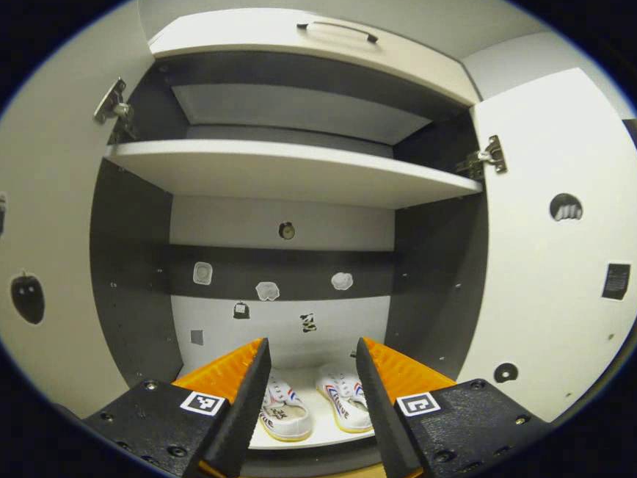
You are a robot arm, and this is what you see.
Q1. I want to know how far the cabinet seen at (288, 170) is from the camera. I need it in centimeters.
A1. 25.5

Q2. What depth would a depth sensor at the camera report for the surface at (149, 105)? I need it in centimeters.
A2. 19.1

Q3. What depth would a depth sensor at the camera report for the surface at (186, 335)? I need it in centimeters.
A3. 41.2

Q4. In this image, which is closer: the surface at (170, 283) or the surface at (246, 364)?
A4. surface at (246, 364)

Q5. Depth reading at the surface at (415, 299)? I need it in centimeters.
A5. 42.6

